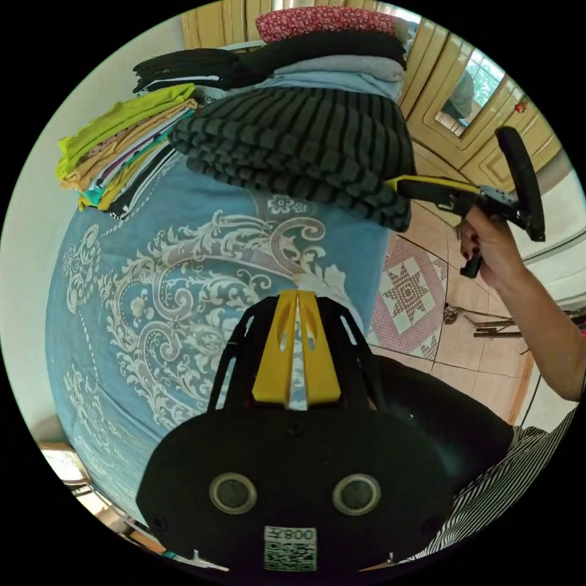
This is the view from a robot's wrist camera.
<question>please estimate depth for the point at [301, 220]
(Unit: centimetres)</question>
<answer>Somewhere near 23.5 cm.</answer>
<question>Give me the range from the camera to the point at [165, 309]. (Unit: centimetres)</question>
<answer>The point at [165, 309] sits about 21.4 cm away.</answer>
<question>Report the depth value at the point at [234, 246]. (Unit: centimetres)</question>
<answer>Roughly 22.8 cm from the viewpoint.</answer>
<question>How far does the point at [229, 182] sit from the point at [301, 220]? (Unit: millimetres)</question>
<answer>That's roughly 143 mm.</answer>
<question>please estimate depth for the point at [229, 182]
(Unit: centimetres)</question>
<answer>Close to 23.6 cm.</answer>
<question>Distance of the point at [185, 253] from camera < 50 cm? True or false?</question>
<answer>True</answer>
